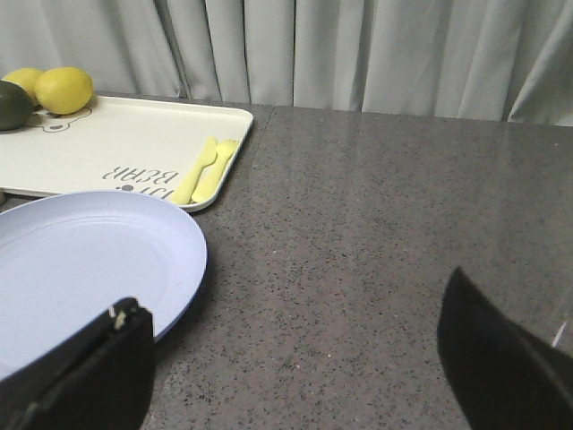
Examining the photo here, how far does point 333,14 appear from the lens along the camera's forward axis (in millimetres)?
638

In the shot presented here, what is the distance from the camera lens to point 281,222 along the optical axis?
0.47 meters

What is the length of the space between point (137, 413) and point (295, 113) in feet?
2.05

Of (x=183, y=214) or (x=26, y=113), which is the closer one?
(x=183, y=214)

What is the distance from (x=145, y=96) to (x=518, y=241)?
0.60 metres

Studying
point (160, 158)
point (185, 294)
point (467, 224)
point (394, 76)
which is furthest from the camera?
point (394, 76)

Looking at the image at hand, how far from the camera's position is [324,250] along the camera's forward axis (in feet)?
1.41

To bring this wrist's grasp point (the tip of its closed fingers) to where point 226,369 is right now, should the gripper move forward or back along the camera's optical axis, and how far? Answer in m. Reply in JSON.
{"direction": "forward", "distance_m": 0.204}

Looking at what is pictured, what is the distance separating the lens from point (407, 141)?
0.63 m

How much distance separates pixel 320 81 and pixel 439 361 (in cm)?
48.5

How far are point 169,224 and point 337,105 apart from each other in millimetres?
394

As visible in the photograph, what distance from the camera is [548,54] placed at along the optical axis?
2.064 feet

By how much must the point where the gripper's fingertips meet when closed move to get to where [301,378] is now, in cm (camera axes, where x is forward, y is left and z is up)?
(19.9, -1.0, -9.2)

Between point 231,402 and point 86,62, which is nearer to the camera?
point 231,402

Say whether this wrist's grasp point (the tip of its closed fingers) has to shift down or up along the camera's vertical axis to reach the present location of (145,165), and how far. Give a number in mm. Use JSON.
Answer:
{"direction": "up", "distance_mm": 81}

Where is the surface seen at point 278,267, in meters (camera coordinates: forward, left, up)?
(0.409, 0.004, -0.058)

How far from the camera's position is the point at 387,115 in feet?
2.30

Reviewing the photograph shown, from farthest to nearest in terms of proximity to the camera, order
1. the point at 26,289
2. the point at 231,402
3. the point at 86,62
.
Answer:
the point at 86,62 > the point at 26,289 > the point at 231,402

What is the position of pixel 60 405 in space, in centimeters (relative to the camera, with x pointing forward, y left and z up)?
(7.5, 3.8, -3.4)

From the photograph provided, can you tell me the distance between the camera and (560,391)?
0.225ft

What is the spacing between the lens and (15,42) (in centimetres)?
73.6

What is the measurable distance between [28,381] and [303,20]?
2.108ft

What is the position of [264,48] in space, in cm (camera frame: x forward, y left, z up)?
(67.8, 2.9, 23.8)

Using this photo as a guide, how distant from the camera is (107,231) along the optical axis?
17.16 inches

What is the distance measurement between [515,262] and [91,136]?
1.770 ft

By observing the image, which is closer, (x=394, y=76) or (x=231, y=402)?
(x=231, y=402)

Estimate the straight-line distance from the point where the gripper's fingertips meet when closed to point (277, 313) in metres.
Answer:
0.26
